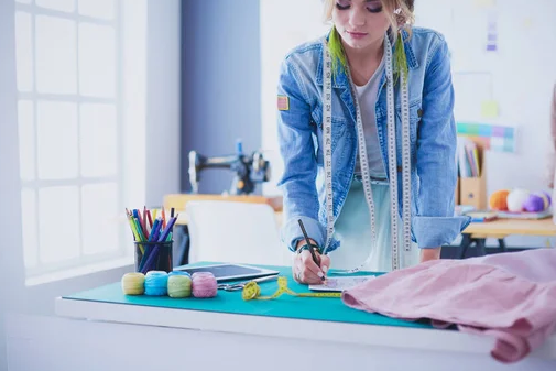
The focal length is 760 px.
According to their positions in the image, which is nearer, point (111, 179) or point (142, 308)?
point (142, 308)

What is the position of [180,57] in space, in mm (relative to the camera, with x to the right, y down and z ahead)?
(-636, -829, 4932)

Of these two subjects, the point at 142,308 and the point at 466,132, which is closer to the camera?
the point at 142,308

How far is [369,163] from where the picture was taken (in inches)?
81.1

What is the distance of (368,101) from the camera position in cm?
201

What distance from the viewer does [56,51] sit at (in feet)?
12.9

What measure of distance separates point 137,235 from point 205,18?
3.35 metres

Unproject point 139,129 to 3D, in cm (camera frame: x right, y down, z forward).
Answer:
(-83, -34, 455)

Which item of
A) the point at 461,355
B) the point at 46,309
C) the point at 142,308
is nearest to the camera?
the point at 461,355

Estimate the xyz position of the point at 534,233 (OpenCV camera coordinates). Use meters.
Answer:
(1.09, 0.21, 3.23)

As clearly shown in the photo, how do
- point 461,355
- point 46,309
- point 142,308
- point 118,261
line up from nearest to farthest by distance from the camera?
point 461,355 → point 142,308 → point 46,309 → point 118,261

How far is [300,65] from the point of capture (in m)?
1.97

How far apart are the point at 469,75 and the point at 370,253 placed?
2419 mm

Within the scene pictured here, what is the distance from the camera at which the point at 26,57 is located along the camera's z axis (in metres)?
3.73

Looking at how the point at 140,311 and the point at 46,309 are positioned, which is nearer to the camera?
the point at 140,311

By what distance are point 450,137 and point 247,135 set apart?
9.55ft

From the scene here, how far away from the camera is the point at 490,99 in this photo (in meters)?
4.24

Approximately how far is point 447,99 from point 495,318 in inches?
35.2

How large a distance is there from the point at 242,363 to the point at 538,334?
0.53 m

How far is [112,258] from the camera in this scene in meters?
4.47

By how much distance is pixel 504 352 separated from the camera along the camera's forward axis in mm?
1165

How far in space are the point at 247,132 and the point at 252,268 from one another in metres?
2.99

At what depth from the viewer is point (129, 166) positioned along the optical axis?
4.59 metres
